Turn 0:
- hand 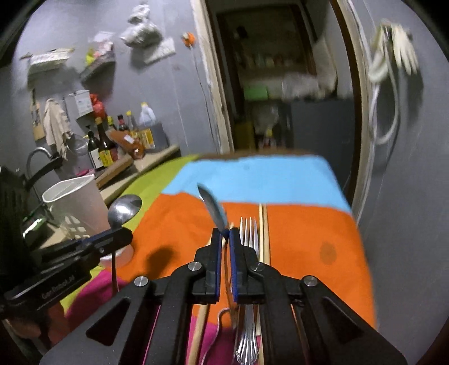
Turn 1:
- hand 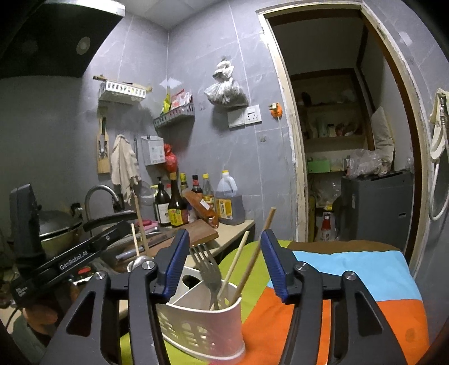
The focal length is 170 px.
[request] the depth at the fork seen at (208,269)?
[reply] 7 inches.
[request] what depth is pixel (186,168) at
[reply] 40 inches.
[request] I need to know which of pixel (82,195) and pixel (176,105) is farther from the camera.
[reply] Pixel (176,105).
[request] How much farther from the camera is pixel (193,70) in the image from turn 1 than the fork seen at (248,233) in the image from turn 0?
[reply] 27 inches.
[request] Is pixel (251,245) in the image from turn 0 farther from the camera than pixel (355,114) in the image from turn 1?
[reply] No.
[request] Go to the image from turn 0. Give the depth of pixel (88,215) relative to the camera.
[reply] 7 inches.
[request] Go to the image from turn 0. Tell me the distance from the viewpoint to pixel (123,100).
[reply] 30 inches.
